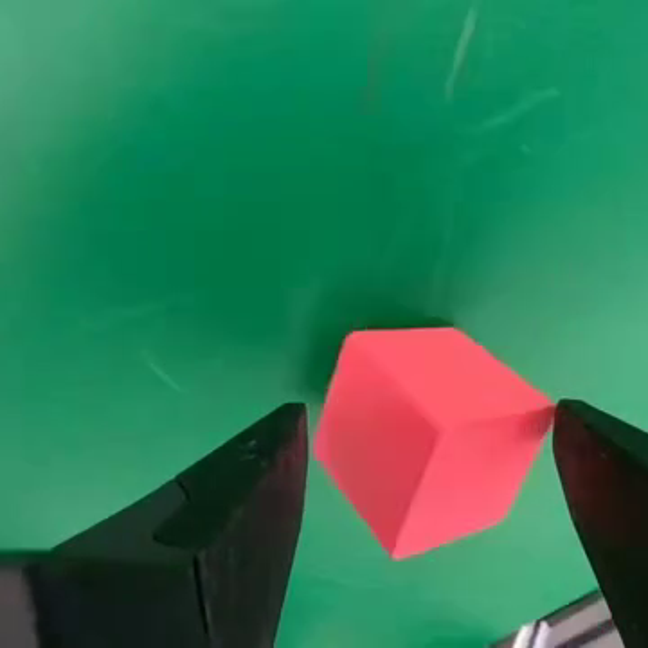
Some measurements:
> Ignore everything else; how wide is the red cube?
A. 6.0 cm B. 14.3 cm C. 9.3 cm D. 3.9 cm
D. 3.9 cm
